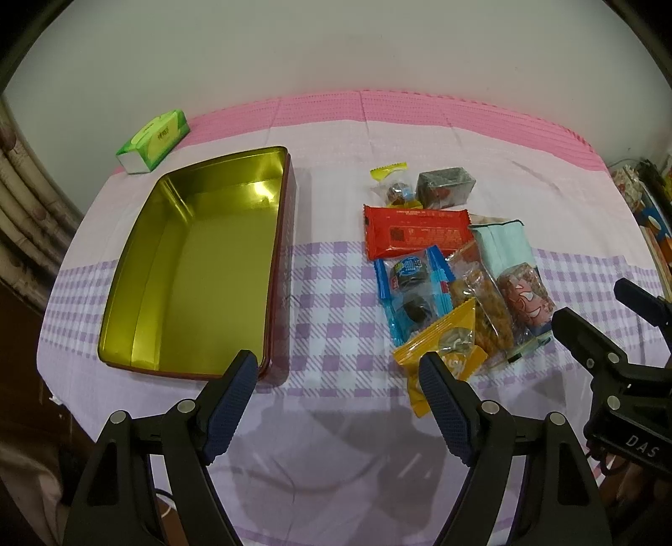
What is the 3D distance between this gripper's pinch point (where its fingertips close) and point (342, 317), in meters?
0.076

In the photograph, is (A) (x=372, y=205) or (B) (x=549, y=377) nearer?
(B) (x=549, y=377)

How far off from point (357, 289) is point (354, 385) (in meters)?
0.079

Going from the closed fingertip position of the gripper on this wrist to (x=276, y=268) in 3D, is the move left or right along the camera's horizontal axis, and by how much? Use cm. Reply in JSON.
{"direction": "left", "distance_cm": 4.1}

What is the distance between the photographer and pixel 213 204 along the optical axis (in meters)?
0.278

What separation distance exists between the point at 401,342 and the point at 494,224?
0.132 m

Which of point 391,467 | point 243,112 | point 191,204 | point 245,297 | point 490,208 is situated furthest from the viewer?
point 243,112

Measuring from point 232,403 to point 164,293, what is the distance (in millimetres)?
206

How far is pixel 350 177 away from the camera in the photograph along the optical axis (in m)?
0.283

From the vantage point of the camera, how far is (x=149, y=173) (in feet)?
1.139

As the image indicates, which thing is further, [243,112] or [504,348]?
[243,112]

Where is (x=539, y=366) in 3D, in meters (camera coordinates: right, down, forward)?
(0.181, 0.074, 0.170)

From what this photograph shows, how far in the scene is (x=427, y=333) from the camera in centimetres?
15.6

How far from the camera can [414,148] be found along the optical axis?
30.8 centimetres

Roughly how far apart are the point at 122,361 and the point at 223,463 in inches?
5.44

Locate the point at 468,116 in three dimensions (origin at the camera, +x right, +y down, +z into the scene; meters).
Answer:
(0.245, -0.310, 0.361)

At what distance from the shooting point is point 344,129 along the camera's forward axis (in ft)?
1.107

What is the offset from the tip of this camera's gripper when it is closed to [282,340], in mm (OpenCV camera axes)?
(-39, 6, 49)

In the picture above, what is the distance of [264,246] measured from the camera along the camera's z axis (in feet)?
0.800

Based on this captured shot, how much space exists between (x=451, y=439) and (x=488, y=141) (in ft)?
1.415

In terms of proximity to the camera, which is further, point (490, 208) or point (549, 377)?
point (490, 208)

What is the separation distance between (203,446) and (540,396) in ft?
0.805

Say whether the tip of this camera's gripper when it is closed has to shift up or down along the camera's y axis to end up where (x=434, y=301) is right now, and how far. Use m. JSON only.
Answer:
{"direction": "up", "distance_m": 0.022}

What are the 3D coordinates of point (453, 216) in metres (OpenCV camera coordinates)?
(0.116, -0.067, 0.233)

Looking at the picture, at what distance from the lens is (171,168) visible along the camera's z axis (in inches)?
13.43

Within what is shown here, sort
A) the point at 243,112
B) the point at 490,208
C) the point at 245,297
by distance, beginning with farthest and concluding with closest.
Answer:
the point at 243,112 > the point at 490,208 > the point at 245,297

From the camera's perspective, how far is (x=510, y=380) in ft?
0.558
